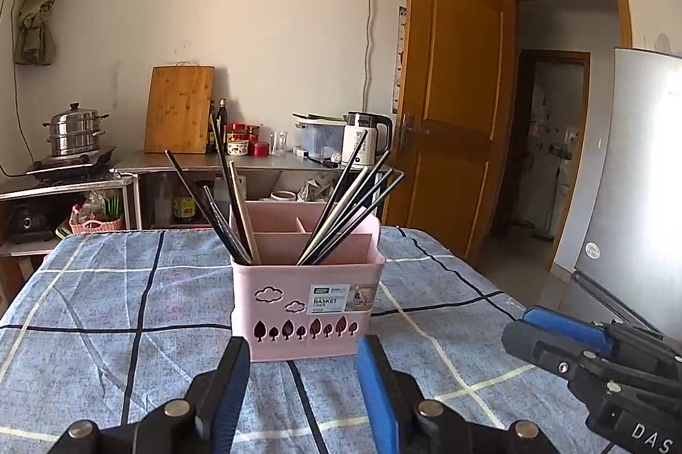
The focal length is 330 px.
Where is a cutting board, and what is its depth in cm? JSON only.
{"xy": [178, 105], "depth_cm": 137.3}
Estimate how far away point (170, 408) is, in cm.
7.5
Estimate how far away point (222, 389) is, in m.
0.087
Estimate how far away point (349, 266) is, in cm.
30.3
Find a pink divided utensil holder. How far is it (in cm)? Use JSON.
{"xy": [293, 312], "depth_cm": 31.6}
